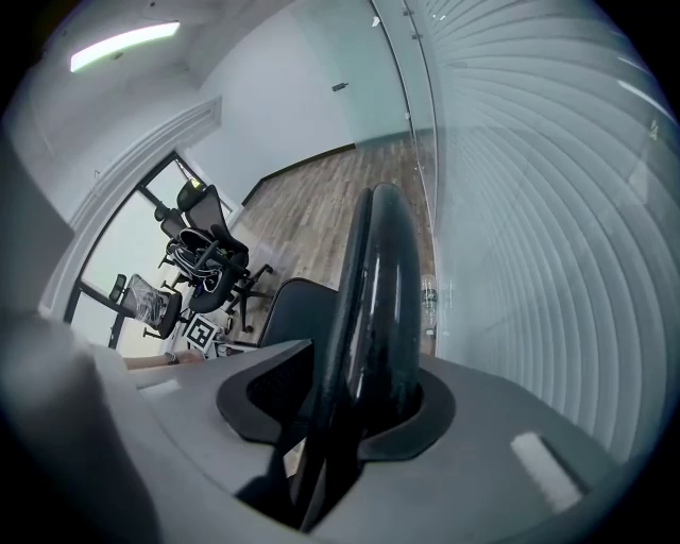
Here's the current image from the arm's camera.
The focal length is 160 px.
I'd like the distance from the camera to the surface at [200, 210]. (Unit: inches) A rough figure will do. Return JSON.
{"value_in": 37}
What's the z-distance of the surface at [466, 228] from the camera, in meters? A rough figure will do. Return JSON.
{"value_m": 0.41}
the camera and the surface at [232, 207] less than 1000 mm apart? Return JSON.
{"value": false}
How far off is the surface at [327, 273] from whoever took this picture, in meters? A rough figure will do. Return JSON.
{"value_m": 1.18}
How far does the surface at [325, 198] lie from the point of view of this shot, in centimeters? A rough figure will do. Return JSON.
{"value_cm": 171}
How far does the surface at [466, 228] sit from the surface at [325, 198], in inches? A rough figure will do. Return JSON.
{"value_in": 62}
